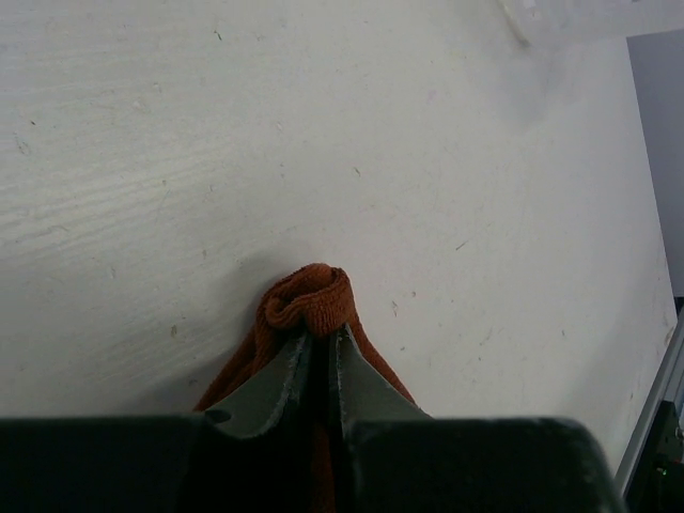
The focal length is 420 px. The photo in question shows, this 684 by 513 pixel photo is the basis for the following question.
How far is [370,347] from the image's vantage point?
16.6cm

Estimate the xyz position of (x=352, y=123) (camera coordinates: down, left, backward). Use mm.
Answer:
(-61, -1, -186)

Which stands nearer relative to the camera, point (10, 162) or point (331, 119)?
point (10, 162)

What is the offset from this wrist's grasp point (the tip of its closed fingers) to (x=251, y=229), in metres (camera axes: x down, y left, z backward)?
(-0.036, 0.027, -0.003)

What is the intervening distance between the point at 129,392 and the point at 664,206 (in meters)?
0.647

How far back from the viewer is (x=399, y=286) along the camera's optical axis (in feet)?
0.654

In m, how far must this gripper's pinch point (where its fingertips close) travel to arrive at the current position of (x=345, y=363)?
0.047

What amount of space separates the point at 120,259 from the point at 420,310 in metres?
0.137

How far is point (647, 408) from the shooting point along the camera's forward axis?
434 millimetres

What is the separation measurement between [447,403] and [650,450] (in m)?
0.337

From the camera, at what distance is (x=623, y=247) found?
0.414 meters

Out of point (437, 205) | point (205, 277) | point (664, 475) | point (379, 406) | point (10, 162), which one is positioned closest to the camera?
point (379, 406)

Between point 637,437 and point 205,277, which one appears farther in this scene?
point 637,437

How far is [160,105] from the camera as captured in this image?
0.133 m

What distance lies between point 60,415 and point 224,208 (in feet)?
0.252

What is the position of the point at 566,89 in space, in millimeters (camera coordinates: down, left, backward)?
(-142, -181, -343)

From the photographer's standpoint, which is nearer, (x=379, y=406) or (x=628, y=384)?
(x=379, y=406)

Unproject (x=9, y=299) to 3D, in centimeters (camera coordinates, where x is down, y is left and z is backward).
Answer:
(1.0, 8.7, -10.6)

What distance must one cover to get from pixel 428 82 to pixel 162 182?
0.505 feet

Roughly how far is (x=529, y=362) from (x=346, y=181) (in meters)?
0.186

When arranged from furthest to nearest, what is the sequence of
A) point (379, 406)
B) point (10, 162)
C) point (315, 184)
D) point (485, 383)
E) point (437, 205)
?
point (485, 383)
point (437, 205)
point (315, 184)
point (10, 162)
point (379, 406)

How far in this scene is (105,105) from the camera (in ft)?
0.402

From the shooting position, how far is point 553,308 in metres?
0.304

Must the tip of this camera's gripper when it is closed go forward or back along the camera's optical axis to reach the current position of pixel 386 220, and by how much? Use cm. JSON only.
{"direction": "forward", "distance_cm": 4.8}

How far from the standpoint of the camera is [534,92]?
0.998 ft

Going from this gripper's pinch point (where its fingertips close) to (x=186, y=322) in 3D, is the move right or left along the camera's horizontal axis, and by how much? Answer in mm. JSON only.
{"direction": "left", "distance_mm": 44}

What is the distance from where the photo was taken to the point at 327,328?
13.4cm
